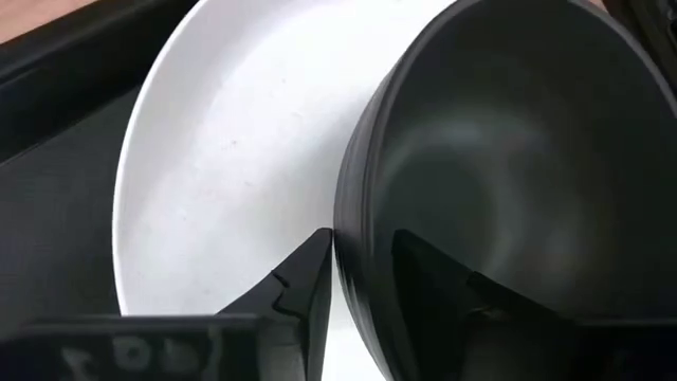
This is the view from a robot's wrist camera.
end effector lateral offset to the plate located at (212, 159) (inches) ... 2.2 to the left
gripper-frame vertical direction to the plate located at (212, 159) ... up
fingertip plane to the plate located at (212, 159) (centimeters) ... 2.7
